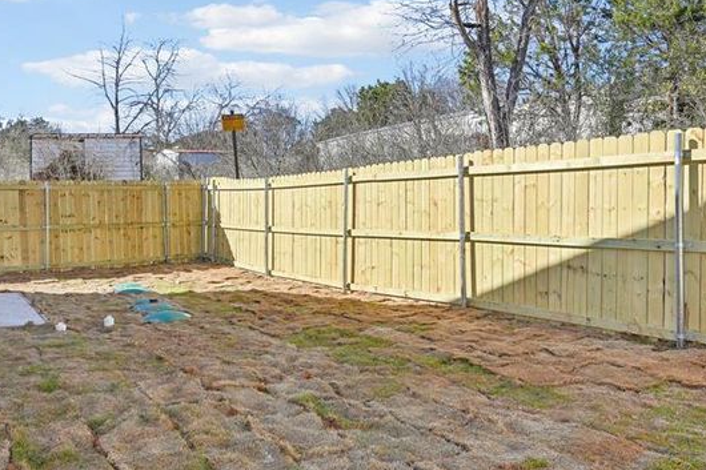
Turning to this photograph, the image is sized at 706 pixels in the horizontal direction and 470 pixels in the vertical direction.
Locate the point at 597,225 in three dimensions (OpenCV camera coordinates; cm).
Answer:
(228, -9, 736)

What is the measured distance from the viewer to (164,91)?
27092 millimetres

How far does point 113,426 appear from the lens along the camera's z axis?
4.06 metres

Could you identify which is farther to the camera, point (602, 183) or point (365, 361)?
point (602, 183)

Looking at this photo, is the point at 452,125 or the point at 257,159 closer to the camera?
the point at 452,125

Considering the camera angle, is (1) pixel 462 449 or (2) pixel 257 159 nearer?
(1) pixel 462 449

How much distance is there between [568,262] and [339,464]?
186 inches

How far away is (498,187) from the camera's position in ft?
27.7

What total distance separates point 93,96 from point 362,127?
11.2 m

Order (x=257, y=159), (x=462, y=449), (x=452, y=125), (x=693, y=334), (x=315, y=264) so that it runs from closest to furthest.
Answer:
(x=462, y=449) < (x=693, y=334) < (x=315, y=264) < (x=452, y=125) < (x=257, y=159)

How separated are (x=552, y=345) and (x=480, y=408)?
2.32 meters

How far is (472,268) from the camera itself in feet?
29.1

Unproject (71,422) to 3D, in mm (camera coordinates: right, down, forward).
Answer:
(-1559, 1039, 4111)

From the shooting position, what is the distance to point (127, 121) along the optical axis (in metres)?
27.1

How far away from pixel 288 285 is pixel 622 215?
222 inches

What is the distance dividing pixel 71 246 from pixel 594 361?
10.7 m

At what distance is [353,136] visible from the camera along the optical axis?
2024 centimetres

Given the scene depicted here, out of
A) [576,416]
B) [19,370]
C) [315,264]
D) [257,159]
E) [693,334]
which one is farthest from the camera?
[257,159]

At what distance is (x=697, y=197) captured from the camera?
6.53 m

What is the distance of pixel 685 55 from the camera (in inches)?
591

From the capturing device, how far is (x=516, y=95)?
1532cm

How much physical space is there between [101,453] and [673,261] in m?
5.07

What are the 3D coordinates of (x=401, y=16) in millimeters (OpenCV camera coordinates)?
(940, -4295, 14901)
